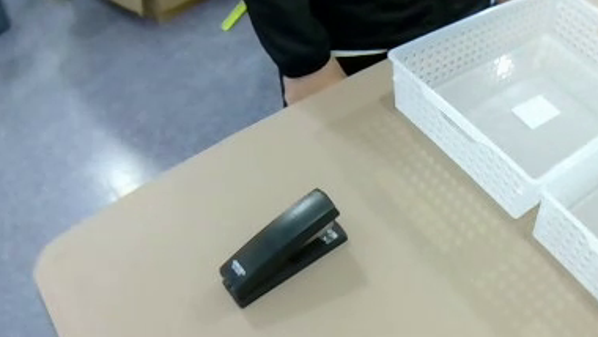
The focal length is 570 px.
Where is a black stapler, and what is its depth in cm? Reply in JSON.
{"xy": [304, 233], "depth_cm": 47.8}
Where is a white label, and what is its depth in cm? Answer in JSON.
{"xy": [535, 111], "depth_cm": 63.5}
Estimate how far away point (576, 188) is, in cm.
54.6
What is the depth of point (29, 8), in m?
2.233
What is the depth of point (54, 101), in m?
1.883
